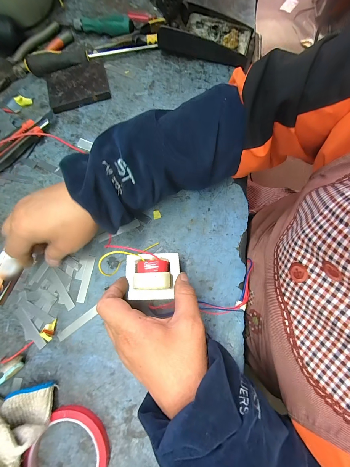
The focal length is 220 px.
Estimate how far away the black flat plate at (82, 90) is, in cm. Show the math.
Edges: (48, 94), (107, 77)
Actual size: about 10.9 cm
Size in pixels = sqrt((107 - 48)^2 + (94 - 77)^2) = 61 px
Depth = focal length * actual size / size in pixels = 220 * 10.9 / 61 = 39.3 cm
